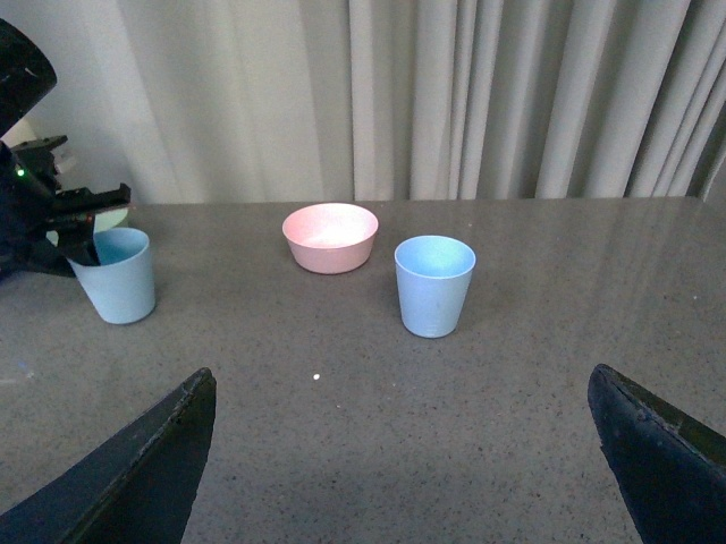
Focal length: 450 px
To reach the blue cup located at 435,265, the hand has to go right.
